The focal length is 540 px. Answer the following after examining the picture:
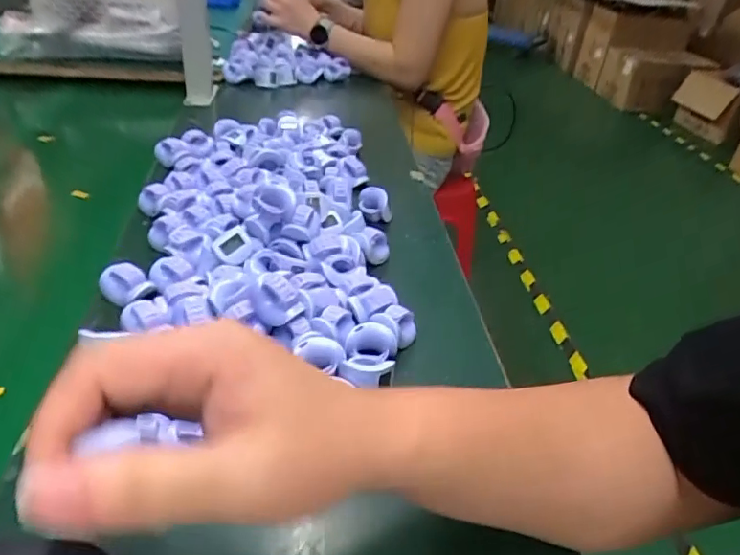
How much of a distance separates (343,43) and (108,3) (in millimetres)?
419

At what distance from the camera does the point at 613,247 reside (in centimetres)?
187.4

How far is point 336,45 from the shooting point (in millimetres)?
1076

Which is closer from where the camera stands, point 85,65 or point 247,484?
point 247,484

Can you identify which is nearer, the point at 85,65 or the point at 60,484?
the point at 60,484

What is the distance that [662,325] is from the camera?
1917mm

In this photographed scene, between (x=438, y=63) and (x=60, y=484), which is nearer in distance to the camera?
(x=60, y=484)

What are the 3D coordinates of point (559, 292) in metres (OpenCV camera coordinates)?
(0.643, 0.050, 1.841)

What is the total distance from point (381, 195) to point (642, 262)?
1.617 m

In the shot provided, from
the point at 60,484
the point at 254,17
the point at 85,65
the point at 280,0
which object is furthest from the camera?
the point at 254,17

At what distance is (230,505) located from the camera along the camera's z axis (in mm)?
183

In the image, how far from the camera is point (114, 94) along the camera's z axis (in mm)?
879

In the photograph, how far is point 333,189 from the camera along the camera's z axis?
24.73 inches

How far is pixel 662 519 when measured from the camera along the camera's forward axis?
306 mm

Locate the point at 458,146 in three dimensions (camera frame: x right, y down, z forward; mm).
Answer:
(199, -295, 1225)

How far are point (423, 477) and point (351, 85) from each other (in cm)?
93.3

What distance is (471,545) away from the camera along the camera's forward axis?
1.069 ft

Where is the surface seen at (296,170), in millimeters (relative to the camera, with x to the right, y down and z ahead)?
(-84, -122, 617)

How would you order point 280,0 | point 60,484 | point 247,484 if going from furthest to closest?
point 280,0, point 247,484, point 60,484

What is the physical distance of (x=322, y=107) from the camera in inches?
39.76

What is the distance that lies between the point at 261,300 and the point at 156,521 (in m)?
0.247

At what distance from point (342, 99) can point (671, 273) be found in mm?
1488

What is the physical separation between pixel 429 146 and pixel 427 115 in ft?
0.257
